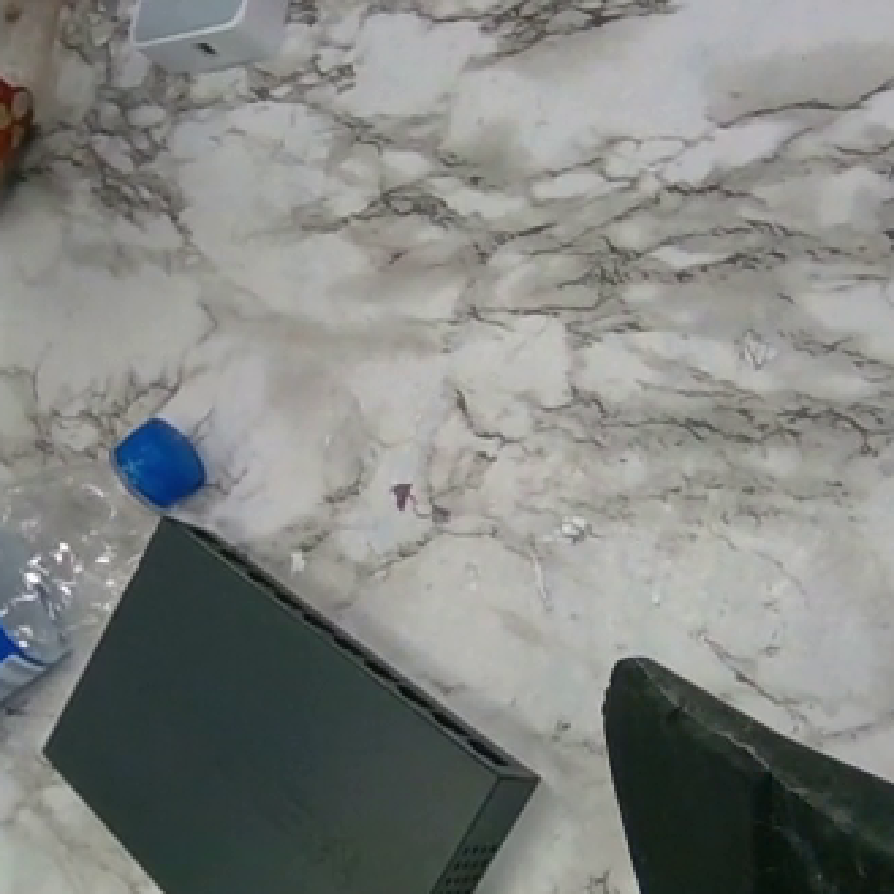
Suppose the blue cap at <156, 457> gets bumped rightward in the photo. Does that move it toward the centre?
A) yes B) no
A
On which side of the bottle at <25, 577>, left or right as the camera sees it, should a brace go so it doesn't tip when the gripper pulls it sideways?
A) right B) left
A
